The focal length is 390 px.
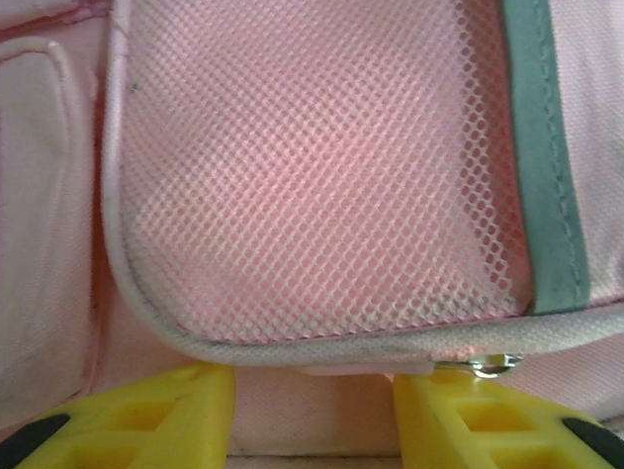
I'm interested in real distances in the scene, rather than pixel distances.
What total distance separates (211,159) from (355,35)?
4.2cm

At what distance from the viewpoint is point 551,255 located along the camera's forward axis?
6.8 cm

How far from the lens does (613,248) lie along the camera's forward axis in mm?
68

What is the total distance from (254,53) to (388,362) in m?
0.073

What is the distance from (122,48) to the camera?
0.323 ft

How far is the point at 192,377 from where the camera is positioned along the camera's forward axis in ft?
0.259

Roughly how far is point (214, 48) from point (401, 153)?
51 millimetres

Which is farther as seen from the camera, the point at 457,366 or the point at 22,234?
the point at 22,234

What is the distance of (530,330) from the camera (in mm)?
66

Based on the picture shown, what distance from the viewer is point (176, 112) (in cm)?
8.9

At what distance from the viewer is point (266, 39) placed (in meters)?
0.090

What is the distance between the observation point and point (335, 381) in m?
0.096

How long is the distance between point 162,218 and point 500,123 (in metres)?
0.071

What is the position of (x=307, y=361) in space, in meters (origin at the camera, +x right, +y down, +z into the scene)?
(-0.001, 0.023, 0.072)

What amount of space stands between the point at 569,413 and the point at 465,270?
1.14 inches

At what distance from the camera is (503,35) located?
7.7 centimetres

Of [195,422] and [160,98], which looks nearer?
[195,422]

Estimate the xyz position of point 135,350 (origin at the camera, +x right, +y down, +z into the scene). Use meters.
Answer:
(-0.047, 0.031, 0.103)

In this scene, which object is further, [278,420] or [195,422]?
[278,420]

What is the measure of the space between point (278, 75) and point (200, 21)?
0.091 ft

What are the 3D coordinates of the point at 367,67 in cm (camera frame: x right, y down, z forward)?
(1.2, -3.5, 8.3)
